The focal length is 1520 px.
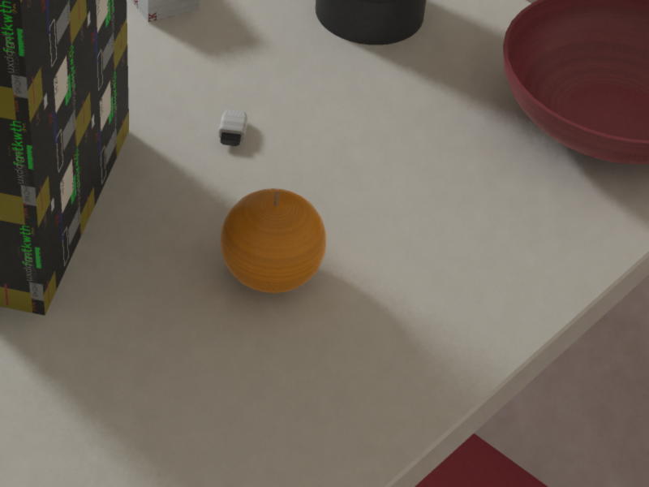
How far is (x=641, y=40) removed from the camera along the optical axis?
1.19 metres

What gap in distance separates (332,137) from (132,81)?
0.16 meters

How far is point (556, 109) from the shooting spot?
115.0cm

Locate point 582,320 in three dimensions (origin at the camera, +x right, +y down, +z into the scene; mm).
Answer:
(171, 51, 1014)

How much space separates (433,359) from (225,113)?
0.857 feet

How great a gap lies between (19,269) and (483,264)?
31.0 centimetres

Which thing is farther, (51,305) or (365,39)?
(365,39)

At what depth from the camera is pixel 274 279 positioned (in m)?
0.97

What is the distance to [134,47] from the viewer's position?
1173 millimetres

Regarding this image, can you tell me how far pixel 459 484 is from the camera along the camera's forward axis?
1809 mm

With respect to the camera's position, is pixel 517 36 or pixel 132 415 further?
pixel 517 36

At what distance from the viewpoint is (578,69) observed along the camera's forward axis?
1.18 metres

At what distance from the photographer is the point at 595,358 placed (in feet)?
5.39

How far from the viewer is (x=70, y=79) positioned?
36.36 inches

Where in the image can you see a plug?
[233, 127]

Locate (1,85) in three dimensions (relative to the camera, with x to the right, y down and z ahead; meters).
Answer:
(-0.179, -0.087, 0.842)

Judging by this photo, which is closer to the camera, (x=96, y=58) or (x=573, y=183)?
(x=96, y=58)

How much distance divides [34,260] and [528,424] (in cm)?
96.4
